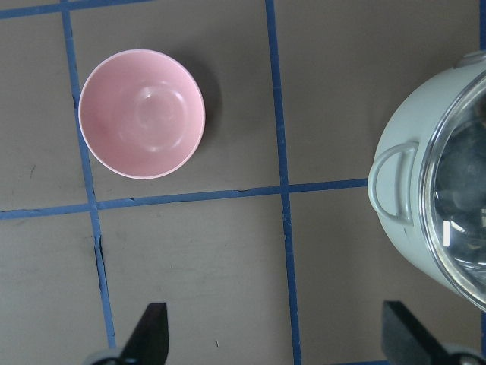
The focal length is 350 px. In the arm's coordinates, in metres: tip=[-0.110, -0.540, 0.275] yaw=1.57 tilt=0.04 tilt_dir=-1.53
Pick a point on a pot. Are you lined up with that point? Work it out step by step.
Pot: at (427, 176)
Where the gripper would land: (264, 206)
Offset right in the image ≈ 0.132 m
Offset up in the image ≈ 0.048 m
Image right, in the arm's axes = (cos(yaw), sin(yaw)) = (cos(1.57), sin(1.57)) = (0.001, 1.000)
Image up, in the arm's axes = (-sin(yaw), cos(yaw)) = (-1.000, 0.001)
Move = offset right · image right + offset up · image up = 0.132 · (0.001, 1.000) + 0.048 · (-1.000, 0.001) = (-0.048, 0.132) m
New position = tip + move = (-0.110, -0.540) + (-0.048, 0.132) = (-0.158, -0.408) m
Length of the move = √((-0.048)² + 0.132²) = 0.140 m
Lined up (within 0.02 m)? 0.140 ≥ 0.02, so no
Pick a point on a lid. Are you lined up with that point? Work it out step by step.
Lid: at (452, 175)
Where the gripper would land: (264, 206)
Offset right in the image ≈ 0.203 m
Offset up in the image ≈ 0.041 m
Image right, in the arm's axes = (cos(yaw), sin(yaw)) = (cos(1.57), sin(1.57)) = (0.001, 1.000)
Image up, in the arm's axes = (-sin(yaw), cos(yaw)) = (-1.000, 0.001)
Move = offset right · image right + offset up · image up = 0.203 · (0.001, 1.000) + 0.041 · (-1.000, 0.001) = (-0.041, 0.203) m
New position = tip + move = (-0.110, -0.540) + (-0.041, 0.203) = (-0.151, -0.337) m
Length of the move = √((-0.041)² + 0.203²) = 0.207 m
Lined up (within 0.02 m)? 0.207 ≥ 0.02, so no
